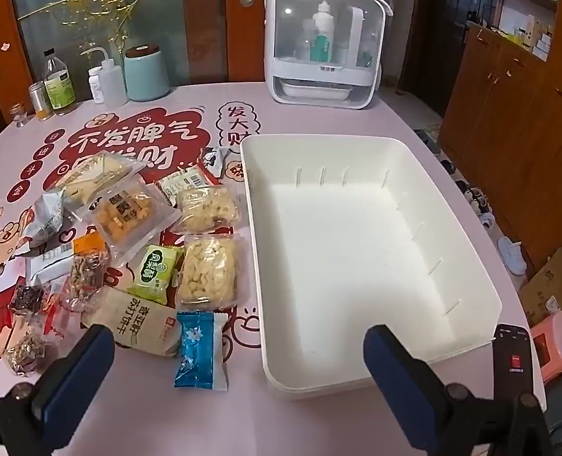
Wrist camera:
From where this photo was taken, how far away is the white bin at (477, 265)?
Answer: 10.9 inches
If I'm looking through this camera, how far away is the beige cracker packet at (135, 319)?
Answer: 10.8 inches
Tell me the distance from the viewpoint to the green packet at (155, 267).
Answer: 12.5 inches
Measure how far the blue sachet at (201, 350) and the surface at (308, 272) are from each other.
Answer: 6.1 inches
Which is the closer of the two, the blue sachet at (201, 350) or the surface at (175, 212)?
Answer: The blue sachet at (201, 350)
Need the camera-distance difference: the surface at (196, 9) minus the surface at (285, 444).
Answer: 15.2 inches
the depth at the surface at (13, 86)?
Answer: 22.0 inches
